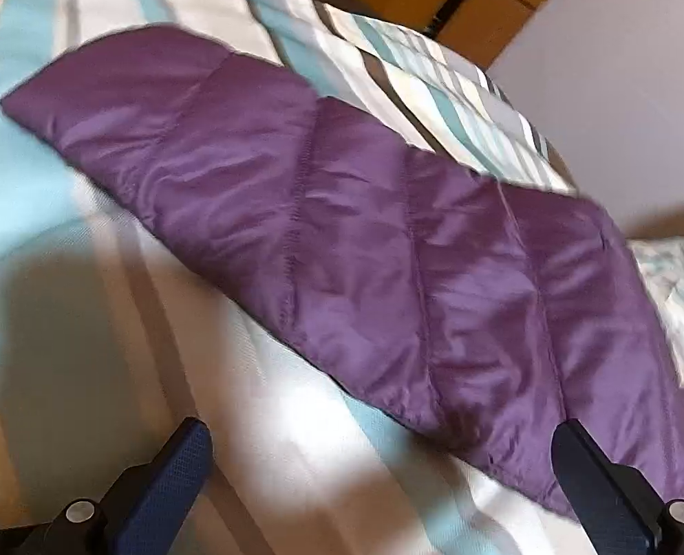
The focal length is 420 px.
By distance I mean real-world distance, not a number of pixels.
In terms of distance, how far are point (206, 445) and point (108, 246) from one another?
80 millimetres

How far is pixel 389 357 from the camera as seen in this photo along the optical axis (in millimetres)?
143

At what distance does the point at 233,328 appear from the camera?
142mm

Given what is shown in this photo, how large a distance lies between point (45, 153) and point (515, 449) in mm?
223

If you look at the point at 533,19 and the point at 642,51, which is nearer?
the point at 642,51

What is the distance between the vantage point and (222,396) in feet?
0.411

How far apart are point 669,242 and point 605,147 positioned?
0.549 m

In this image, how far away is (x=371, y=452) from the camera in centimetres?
13.6

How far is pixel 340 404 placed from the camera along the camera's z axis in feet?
0.469

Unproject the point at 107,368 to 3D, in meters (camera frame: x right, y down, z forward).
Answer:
(-0.072, 0.026, 0.112)

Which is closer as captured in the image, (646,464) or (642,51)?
(646,464)

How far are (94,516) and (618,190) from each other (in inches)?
53.68

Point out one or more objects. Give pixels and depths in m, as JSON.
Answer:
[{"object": "purple quilted jacket", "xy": [354, 232], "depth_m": 0.163}, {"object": "striped bedspread", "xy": [38, 274], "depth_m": 0.116}]

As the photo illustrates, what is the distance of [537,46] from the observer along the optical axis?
1.183 m

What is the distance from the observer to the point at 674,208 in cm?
93.2

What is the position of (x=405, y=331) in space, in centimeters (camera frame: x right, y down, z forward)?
(2.2, 1.9, 14.7)

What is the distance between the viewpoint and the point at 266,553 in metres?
0.101

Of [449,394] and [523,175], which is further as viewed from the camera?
[523,175]
